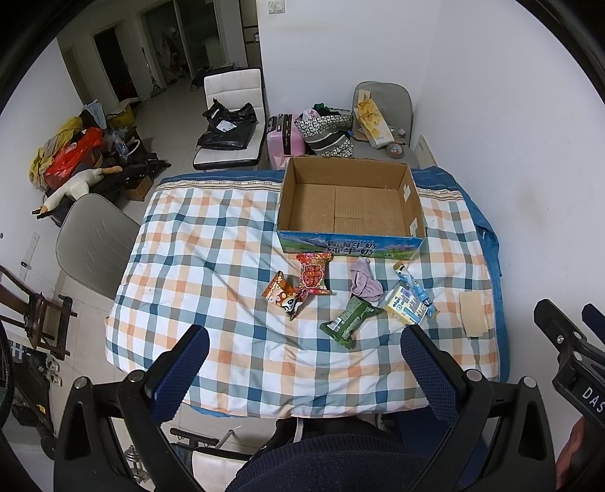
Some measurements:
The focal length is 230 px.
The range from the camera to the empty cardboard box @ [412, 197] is 21.8 inches.
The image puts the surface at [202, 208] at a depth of 26.0 inches.
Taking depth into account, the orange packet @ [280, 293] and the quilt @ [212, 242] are 10.0 inches apart.
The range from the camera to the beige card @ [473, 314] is 19.7 inches.
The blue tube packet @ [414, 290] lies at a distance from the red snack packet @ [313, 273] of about 10.2 inches.
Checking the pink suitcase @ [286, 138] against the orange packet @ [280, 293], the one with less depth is the orange packet.
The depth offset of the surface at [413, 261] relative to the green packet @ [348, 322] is 3.9 inches.
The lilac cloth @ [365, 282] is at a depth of 20.2 inches.
